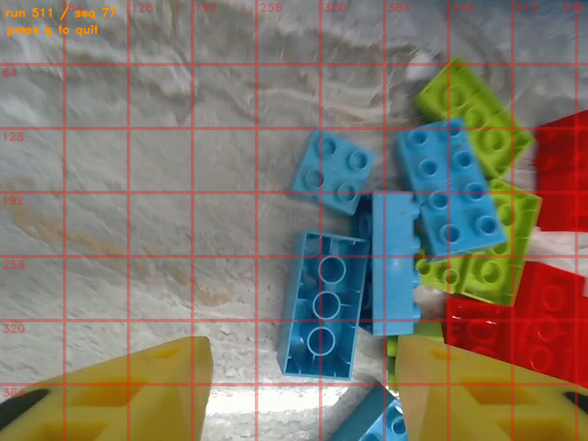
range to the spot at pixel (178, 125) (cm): 17.3
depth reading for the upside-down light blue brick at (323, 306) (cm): 16.4
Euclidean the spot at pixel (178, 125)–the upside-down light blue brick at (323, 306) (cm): 11.0
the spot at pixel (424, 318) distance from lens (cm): 19.3
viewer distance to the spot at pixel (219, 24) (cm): 17.9
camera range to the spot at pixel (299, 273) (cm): 15.6
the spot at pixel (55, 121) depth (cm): 16.2
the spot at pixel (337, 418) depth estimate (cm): 18.3
